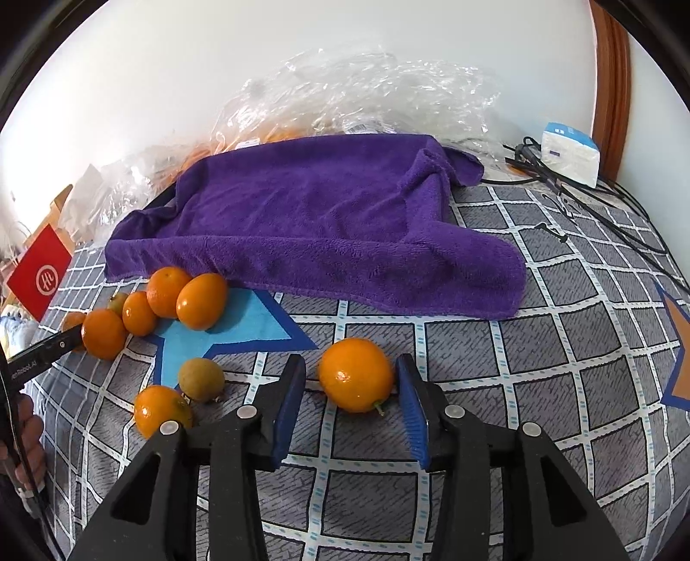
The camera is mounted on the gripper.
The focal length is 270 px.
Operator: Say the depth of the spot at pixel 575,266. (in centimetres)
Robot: Approx. 14 cm.
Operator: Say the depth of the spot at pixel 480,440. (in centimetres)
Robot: Approx. 6 cm.
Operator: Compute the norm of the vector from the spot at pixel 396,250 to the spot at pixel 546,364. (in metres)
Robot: Approx. 0.10 m.
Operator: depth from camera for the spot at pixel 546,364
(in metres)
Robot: Approx. 0.11 m.
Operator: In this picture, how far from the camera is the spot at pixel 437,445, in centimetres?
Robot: Approx. 6 cm.
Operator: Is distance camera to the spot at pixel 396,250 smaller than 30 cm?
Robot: Yes.
